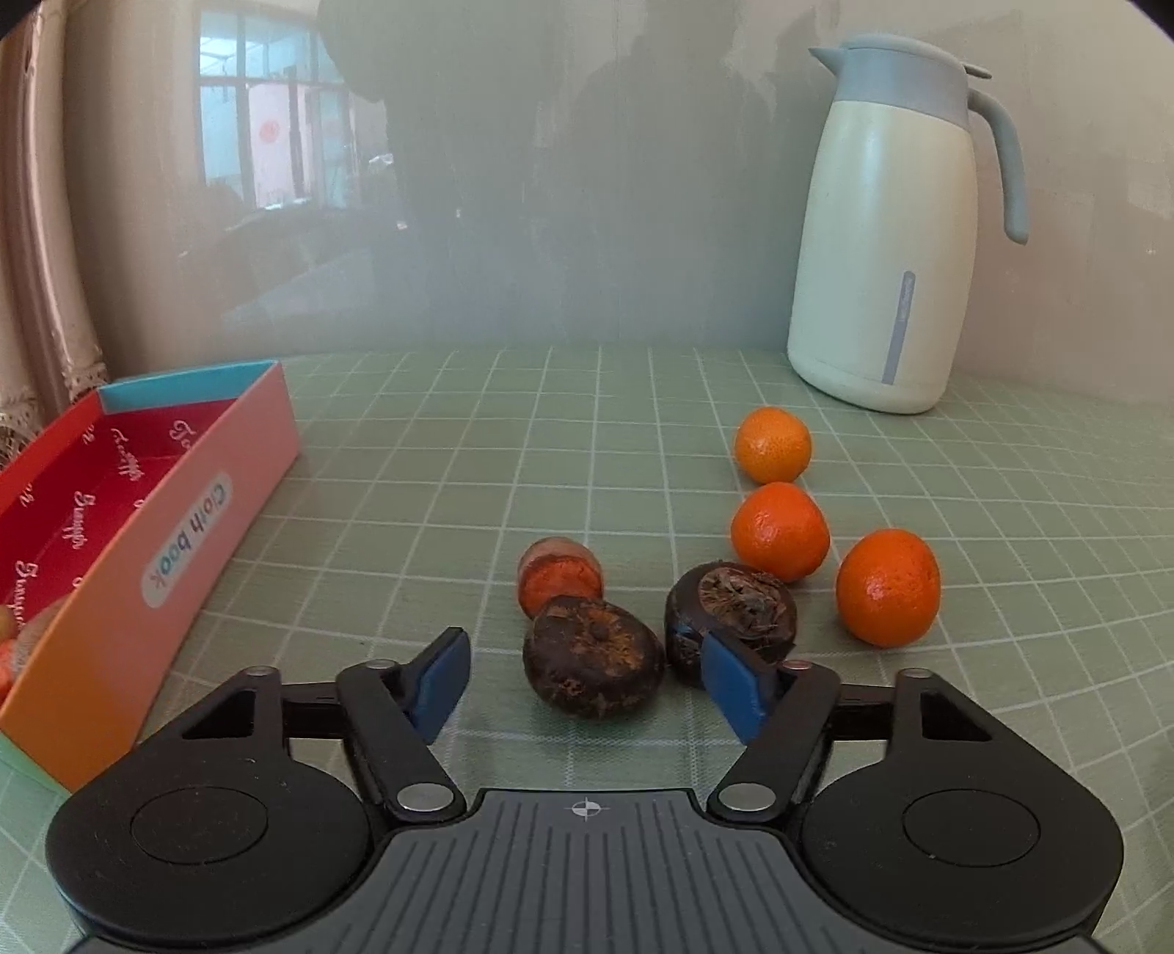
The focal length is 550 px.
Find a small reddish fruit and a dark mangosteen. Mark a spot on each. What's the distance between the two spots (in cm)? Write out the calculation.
Small reddish fruit: pixel (560, 577), depth ≈ 18.0 cm
Dark mangosteen: pixel (593, 665), depth ≈ 15.1 cm
Offset in the image plane ≈ 2.4 cm
Depth offset = 18.0 - 15.1 = 2.9 cm
Total distance = sqrt(offset in the image plane^2 + depth offset^2) = sqrt(2.4^2 + 2.9^2) = 3.8 cm
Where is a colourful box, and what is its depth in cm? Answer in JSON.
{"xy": [147, 529], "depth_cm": 15.6}
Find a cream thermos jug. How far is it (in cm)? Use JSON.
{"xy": [888, 243], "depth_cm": 27.8}
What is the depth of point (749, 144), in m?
0.35
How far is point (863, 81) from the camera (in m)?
0.24
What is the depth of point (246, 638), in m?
0.18
